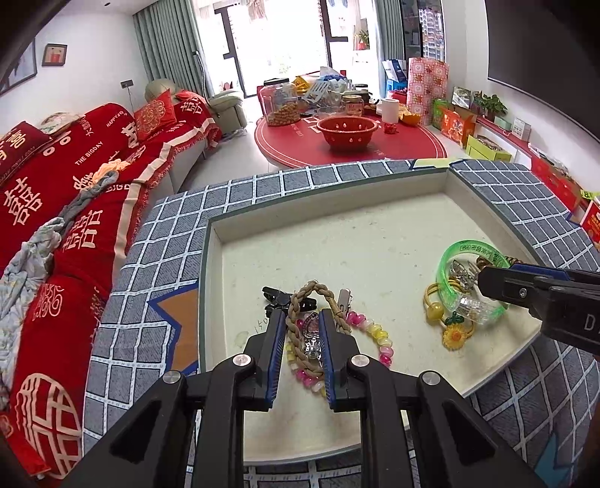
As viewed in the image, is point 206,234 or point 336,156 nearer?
point 206,234

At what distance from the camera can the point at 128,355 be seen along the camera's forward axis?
0.162 m

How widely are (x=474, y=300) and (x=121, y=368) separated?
310 millimetres

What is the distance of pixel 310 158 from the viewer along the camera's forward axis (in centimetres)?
61.3

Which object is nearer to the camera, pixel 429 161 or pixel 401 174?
pixel 401 174

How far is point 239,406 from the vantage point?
0.061m

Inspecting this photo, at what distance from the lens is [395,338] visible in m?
0.148

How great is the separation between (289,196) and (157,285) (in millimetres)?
173

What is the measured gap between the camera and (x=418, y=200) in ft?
0.805

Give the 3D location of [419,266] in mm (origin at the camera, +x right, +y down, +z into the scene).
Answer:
(103, 8, 186)

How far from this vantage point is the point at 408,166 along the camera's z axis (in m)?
0.308

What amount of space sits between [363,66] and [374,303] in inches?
170.78

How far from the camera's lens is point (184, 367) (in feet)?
0.505

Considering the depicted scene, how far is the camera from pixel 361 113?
2.767 feet

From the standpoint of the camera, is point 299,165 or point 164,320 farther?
point 299,165

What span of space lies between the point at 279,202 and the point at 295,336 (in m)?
0.133

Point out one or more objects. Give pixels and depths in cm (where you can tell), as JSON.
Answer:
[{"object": "braided rope bracelet", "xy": [308, 288]}, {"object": "round red table", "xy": [412, 146], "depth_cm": 61.3}, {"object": "black clip", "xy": [277, 298], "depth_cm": 16.4}, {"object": "red bowl", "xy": [346, 129]}, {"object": "red-covered sofa", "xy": [56, 187]}, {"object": "shallow cream tray", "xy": [337, 240], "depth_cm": 21.8}]

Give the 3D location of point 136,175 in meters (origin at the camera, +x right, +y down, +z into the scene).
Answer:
(-0.775, -0.379, 0.826)
